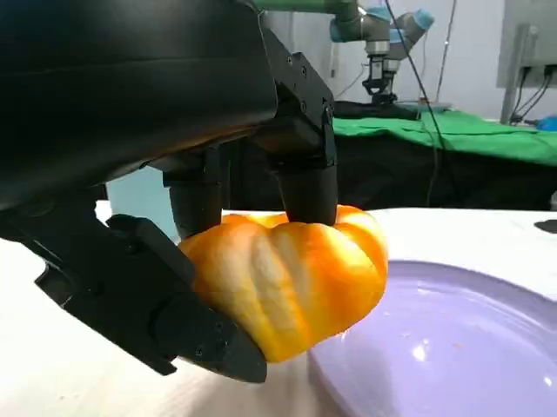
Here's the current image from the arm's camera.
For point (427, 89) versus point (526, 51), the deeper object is point (427, 89).
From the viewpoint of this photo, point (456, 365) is 22.8 centimetres away.
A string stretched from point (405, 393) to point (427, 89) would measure 200.8 centimetres.
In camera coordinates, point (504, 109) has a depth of 124.4 centimetres.
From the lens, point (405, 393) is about 20.4 centimetres away.
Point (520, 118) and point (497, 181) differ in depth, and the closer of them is point (497, 181).
